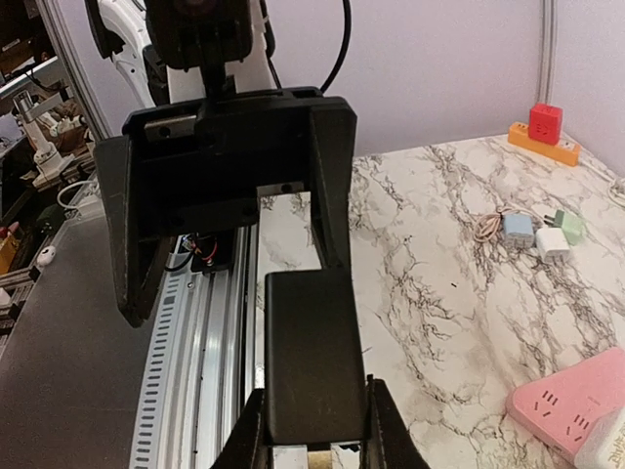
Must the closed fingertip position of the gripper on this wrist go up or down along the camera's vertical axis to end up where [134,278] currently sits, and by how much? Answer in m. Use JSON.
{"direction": "up", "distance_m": 0.035}

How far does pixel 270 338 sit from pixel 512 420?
307 millimetres

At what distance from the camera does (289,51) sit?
0.584 metres

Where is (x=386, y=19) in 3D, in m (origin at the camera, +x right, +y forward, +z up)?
(0.158, 0.550, 0.412)

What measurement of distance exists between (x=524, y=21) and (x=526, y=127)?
0.259 metres

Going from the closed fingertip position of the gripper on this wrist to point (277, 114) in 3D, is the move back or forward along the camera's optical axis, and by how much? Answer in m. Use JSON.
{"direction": "forward", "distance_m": 0.046}

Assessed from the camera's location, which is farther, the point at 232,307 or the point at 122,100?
the point at 122,100

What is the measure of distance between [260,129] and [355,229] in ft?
1.224

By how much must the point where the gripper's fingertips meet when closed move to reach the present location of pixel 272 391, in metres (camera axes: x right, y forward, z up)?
(-0.009, -0.018, 0.014)

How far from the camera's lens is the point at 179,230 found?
0.173 m

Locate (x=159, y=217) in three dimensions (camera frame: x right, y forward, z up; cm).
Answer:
(-7.1, 15.6, 0.7)

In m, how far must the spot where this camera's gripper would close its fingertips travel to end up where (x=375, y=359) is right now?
0.271

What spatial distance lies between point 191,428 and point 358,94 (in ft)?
2.123

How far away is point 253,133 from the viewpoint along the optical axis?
0.144m

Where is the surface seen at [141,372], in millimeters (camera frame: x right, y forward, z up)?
(-211, 375, -181)

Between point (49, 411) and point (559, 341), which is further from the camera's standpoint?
point (49, 411)

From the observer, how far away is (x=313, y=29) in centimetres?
55.9

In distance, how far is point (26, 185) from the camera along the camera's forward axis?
2727 millimetres

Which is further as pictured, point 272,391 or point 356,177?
point 356,177

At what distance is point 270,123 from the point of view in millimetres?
142

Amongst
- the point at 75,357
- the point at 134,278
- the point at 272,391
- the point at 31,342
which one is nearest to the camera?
the point at 272,391

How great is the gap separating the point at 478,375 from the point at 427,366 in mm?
56

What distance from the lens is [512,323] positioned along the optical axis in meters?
0.326

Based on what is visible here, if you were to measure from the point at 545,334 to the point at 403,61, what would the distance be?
22.12 inches

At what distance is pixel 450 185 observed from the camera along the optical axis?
534mm

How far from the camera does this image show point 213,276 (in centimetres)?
48.5

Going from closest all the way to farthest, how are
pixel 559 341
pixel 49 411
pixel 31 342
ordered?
pixel 559 341, pixel 49 411, pixel 31 342
